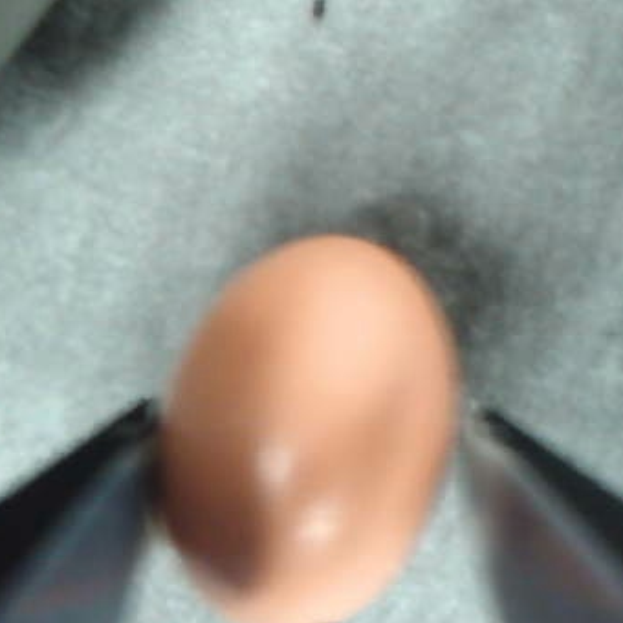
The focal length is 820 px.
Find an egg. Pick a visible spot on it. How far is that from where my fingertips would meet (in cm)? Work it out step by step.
Where the fingertips would meet: pixel (312, 418), depth ~ 13.4 cm
Egg: pixel (308, 427), depth ~ 10.5 cm
Ahead = object depth - fingertip depth = 10.5 - 13.4 = -2.9 cm
Right of the fingertips ~ 0.0 cm
Down from the fingertips ~ -0.4 cm
Total distance = sqrt(ahead**2 + right**2 + down**2) = sqrt((-2.9)**2 + 0.0**2 + (-0.4)**2) = 2.9 cm
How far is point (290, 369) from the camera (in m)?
0.108
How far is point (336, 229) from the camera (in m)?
0.146
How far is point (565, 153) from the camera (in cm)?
14.2
